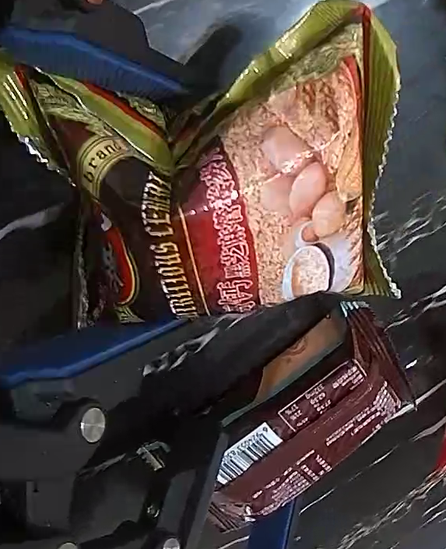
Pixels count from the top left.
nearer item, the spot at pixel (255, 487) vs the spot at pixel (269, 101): the spot at pixel (269, 101)
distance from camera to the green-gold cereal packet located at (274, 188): 0.094 meters
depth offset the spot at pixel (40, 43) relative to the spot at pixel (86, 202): -0.035 meters
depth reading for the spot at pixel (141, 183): 0.095 meters
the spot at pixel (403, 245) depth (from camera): 0.175 meters
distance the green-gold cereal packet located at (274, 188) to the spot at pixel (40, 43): 0.053 meters
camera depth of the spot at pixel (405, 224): 0.171 meters
